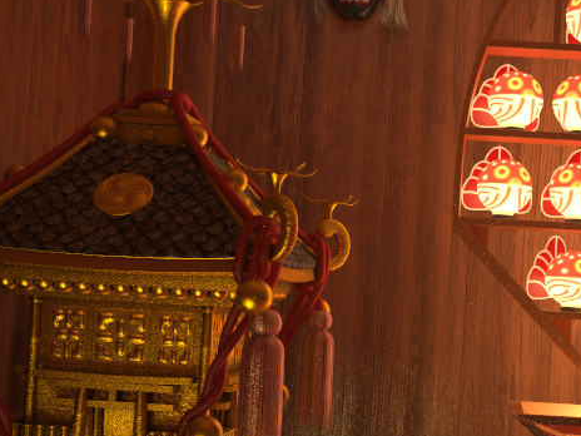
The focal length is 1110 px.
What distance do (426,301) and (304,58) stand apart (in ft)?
2.71

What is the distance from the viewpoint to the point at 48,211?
1761 millimetres

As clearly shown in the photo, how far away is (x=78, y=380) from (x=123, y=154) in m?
0.36

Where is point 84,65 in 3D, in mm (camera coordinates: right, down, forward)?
(-424, -316, 2454)

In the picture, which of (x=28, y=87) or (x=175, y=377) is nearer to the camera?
(x=175, y=377)

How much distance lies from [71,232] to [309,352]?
1.84 ft

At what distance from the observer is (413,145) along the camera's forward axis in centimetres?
337

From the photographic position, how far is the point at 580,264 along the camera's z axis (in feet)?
8.68

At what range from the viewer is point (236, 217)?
1703 mm

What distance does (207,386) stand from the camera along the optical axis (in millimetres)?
1653

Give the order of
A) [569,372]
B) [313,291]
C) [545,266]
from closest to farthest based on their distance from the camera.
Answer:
[313,291] < [545,266] < [569,372]

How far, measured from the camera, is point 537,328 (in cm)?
326

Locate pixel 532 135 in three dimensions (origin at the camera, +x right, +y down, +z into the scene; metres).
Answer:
(0.59, -0.20, 2.69)

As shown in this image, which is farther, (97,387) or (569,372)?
(569,372)

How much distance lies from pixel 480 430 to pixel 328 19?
1.32 metres

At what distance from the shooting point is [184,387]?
176 cm

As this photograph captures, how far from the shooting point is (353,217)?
339cm

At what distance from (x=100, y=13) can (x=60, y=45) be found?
235mm

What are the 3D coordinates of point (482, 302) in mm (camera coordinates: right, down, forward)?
(576, 254, 3297)

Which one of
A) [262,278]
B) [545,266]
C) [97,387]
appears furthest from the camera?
[545,266]

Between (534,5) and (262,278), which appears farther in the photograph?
(534,5)

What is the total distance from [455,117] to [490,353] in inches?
28.6

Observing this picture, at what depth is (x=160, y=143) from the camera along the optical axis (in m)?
1.88
